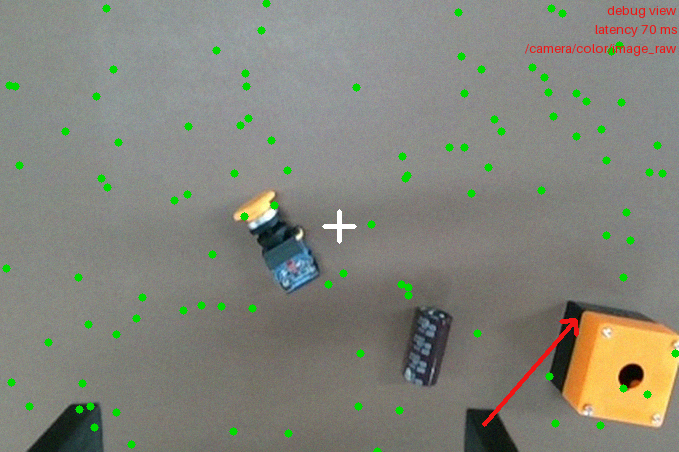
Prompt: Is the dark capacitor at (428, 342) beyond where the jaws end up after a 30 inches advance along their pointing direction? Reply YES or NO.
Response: NO.

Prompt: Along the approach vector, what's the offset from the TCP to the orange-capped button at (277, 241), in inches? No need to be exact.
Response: Around 13 inches to go.

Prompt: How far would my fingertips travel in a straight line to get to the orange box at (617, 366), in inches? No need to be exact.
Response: Estimated at 16 inches.

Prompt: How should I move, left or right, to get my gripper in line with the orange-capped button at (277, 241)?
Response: Left, judging by the image.

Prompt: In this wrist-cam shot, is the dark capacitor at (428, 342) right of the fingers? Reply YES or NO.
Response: YES.

